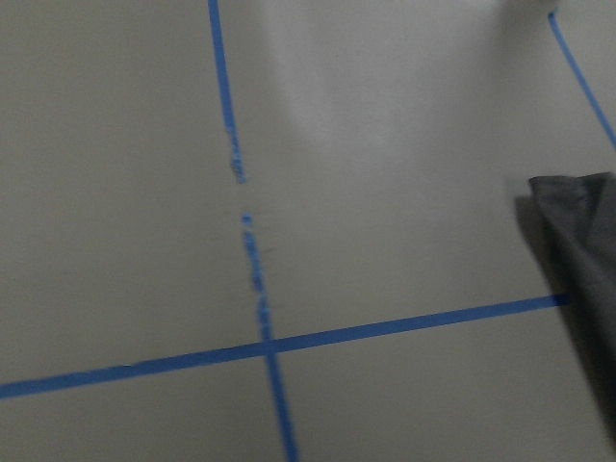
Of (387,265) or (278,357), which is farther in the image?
(387,265)

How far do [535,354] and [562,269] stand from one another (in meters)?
0.087

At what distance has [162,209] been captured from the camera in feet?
1.243

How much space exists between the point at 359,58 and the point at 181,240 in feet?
0.888

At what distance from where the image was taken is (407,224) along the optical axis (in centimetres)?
40.3

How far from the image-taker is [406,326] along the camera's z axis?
1.196 feet

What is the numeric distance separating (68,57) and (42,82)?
0.120 ft

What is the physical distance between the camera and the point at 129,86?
424 millimetres

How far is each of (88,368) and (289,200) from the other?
0.670 feet

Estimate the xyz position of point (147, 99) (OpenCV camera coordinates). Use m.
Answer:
(-0.151, -0.126, 0.421)

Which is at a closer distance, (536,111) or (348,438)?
(348,438)

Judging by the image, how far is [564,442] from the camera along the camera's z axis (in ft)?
1.124

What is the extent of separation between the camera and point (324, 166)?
416 millimetres

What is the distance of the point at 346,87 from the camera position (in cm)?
45.8

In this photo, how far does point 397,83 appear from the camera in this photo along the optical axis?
0.469 metres

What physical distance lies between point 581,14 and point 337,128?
374 millimetres

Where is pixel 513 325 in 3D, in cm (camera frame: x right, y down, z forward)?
(17.2, 7.8, 37.6)

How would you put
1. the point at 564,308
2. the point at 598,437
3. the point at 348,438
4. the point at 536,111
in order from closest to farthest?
1. the point at 348,438
2. the point at 598,437
3. the point at 564,308
4. the point at 536,111

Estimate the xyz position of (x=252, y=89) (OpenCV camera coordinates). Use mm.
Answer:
(-55, -143, 442)

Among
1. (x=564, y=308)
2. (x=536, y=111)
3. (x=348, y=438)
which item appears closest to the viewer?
(x=348, y=438)

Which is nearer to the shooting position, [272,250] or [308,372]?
[308,372]

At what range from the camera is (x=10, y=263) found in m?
0.346

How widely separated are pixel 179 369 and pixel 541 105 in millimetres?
447
